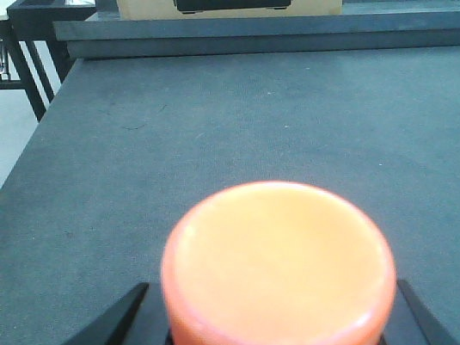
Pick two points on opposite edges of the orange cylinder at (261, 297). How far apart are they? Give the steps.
Actual span ≈ 4.4 cm
Edge pixels: (164, 297), (393, 297)
Span in pixels = 393 − 164 = 229 px
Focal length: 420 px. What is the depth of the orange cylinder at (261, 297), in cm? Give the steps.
Distance = focal length × actual span ÷ span in pixels = 420 × 4.4 ÷ 229 = 8.1 cm
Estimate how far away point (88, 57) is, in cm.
85.7
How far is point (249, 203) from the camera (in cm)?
9.9
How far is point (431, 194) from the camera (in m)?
0.58
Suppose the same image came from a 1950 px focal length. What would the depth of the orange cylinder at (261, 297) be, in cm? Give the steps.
Distance = focal length × actual span ÷ span in pixels = 1950 × 4.4 ÷ 229 = 37.5 cm
